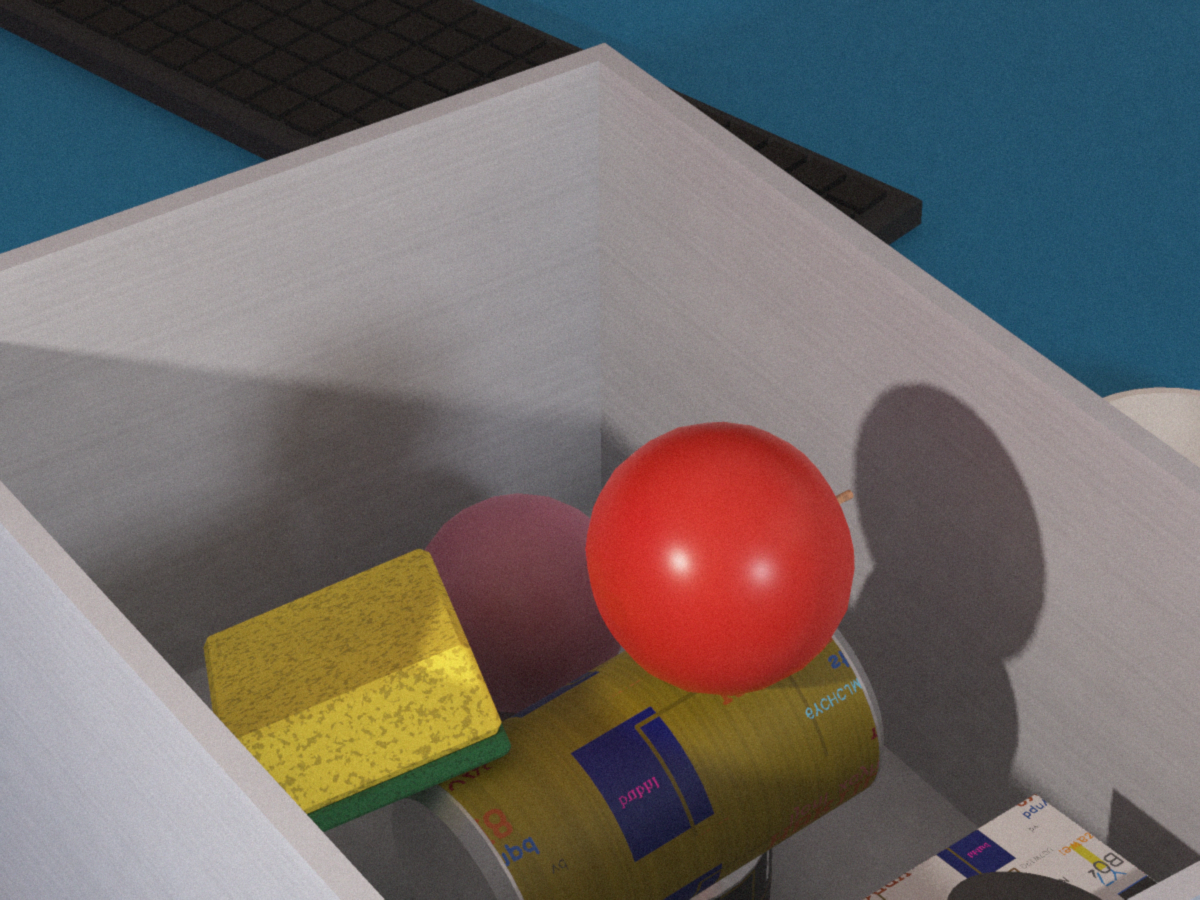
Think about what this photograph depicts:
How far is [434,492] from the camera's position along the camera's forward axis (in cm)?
108.0

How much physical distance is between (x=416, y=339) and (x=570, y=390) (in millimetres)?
71

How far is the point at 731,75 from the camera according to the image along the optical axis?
1.357 m

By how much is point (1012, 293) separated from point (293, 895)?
1.773 feet

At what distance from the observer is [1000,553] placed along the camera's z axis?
3.076 feet

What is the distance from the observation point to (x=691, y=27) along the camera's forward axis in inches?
54.66

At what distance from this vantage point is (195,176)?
51.10 inches

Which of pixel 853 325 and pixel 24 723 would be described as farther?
pixel 853 325

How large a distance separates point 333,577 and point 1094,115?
416mm

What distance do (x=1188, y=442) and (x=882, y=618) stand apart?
18.4 centimetres

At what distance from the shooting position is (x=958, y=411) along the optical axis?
0.930 m

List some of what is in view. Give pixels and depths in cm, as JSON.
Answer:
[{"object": "ball", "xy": [523, 595], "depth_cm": 99.8}]

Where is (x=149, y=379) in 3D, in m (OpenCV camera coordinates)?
(-0.131, -0.021, 0.988)

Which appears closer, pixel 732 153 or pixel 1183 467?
pixel 1183 467

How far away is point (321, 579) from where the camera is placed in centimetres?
107.0

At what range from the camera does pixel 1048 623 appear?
93.0cm

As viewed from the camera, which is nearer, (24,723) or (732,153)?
(24,723)

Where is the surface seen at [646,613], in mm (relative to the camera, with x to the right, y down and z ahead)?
(12, 41, 851)
